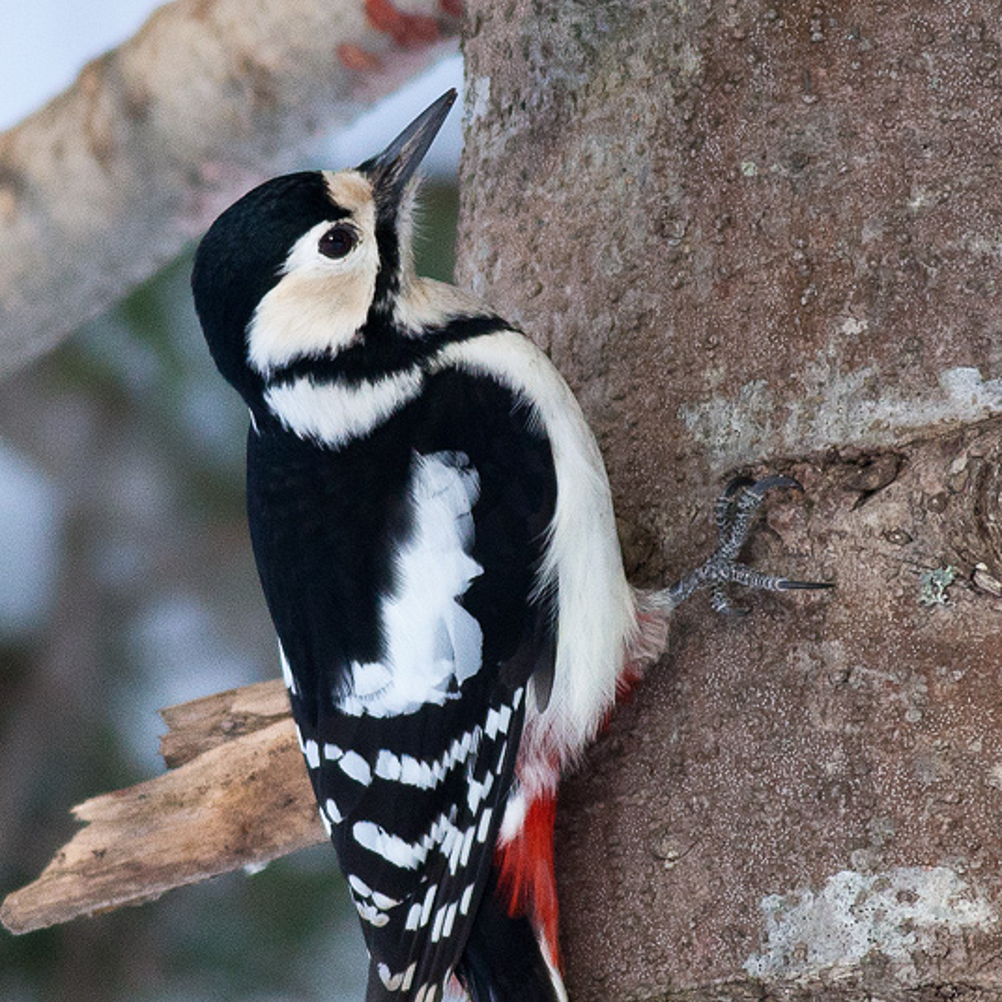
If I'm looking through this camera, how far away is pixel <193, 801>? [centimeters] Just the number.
50.4

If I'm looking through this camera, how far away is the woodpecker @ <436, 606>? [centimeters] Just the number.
46.8

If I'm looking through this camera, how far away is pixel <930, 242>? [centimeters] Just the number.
42.0

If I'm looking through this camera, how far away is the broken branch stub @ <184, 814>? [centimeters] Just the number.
50.3

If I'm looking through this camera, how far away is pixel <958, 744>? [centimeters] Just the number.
40.0

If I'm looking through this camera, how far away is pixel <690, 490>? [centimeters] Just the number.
44.1

